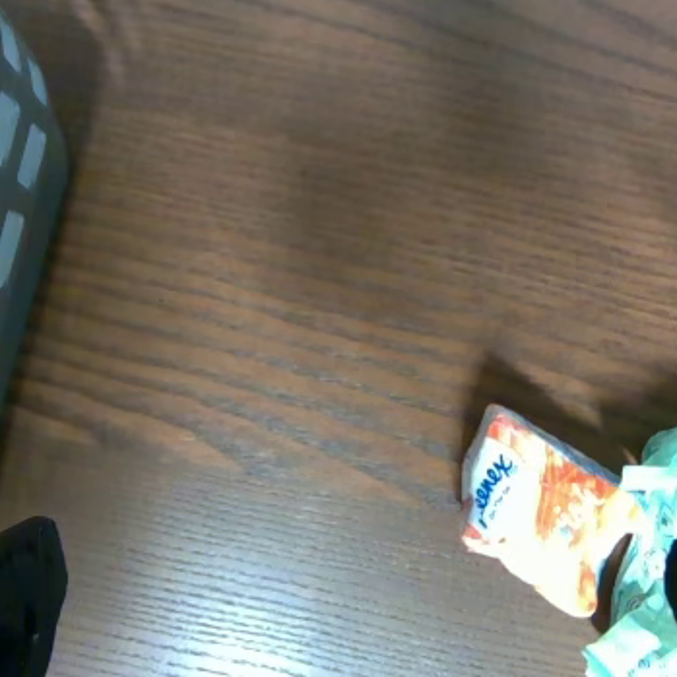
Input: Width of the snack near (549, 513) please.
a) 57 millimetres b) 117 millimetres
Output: a)
